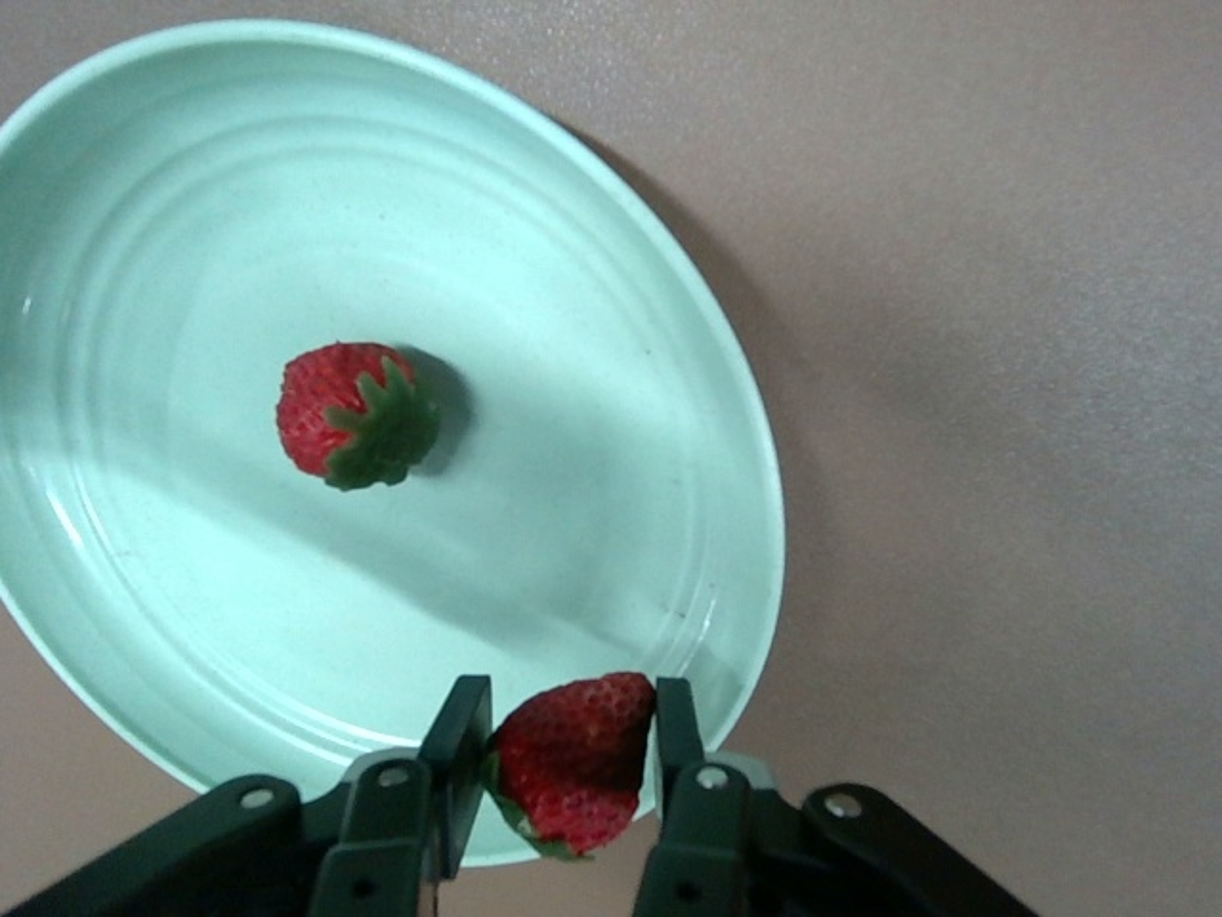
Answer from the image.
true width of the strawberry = 0.030 meters
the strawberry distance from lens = 0.137 meters
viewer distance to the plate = 0.154 meters
